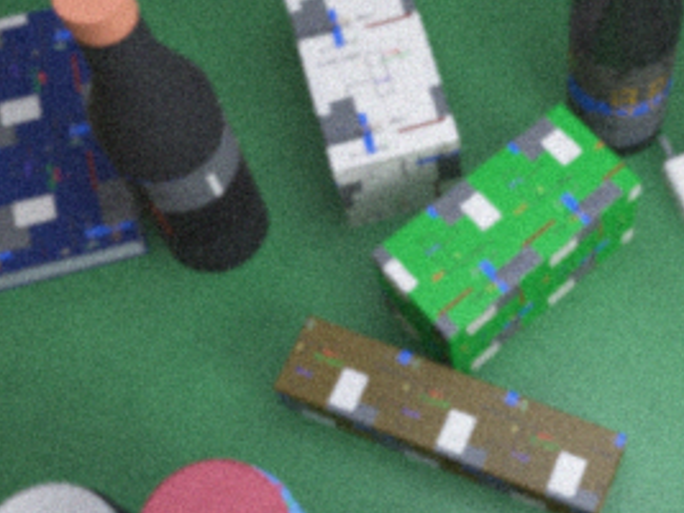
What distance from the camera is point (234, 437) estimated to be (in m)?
0.707

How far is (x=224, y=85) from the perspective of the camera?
2.607ft

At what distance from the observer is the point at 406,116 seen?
2.253 feet

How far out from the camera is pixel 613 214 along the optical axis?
0.663 m
